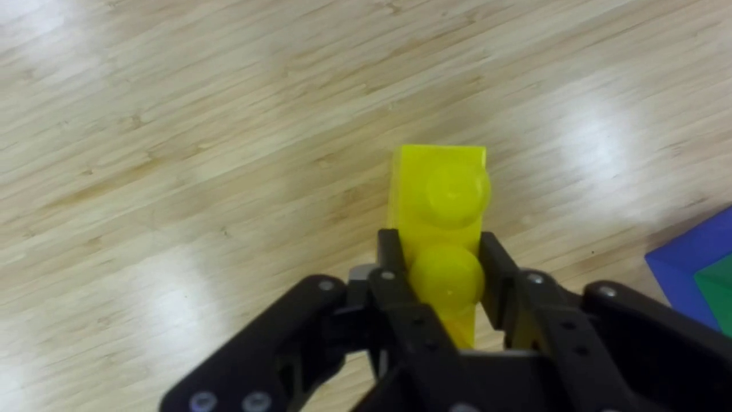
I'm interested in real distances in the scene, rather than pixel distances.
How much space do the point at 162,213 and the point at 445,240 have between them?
18.3 centimetres

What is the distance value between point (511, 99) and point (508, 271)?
13.9 cm

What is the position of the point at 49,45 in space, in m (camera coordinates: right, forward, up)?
(-0.180, 0.239, 0.093)

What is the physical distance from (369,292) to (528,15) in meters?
0.19

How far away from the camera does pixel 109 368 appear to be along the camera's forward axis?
0.27 metres

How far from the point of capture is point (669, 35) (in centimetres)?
23.6

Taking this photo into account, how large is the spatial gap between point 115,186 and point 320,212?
0.405 ft

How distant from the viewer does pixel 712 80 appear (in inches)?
9.46

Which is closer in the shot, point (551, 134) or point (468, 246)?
point (468, 246)

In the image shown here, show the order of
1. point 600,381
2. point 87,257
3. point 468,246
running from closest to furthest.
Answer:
point 600,381, point 468,246, point 87,257

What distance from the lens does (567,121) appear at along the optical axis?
243 millimetres

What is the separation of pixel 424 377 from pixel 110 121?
0.808 feet

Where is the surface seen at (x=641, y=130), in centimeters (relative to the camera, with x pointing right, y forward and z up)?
(16.0, 24.4, 4.5)

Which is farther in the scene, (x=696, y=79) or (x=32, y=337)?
(x=32, y=337)

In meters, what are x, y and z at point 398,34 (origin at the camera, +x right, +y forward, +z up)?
(0.018, 0.235, 0.098)

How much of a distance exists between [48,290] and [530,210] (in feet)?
0.99

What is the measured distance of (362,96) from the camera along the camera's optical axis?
240 millimetres

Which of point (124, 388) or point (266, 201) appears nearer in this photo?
point (266, 201)

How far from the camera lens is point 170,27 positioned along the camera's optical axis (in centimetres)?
23.6

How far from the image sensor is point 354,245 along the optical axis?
0.831 ft

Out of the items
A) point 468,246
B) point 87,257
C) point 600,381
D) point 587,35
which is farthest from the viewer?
point 87,257

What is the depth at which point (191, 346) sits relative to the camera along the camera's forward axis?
0.27m

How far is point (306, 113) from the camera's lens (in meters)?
0.24
